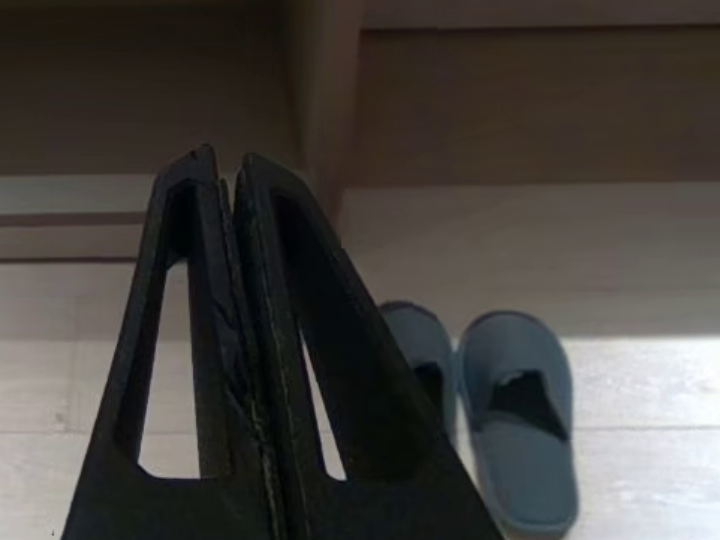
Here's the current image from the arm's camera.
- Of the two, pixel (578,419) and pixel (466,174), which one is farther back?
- Pixel (466,174)
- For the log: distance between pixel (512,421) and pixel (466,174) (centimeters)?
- 41 centimeters
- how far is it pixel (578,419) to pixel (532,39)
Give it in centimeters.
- 73 centimeters
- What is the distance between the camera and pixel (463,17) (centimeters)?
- 155 centimeters
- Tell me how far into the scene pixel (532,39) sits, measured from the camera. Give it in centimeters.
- 155 centimeters
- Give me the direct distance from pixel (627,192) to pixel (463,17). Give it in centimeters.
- 42 centimeters
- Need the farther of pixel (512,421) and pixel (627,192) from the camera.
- Pixel (627,192)
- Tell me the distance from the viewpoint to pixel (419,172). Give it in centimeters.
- 128 centimeters
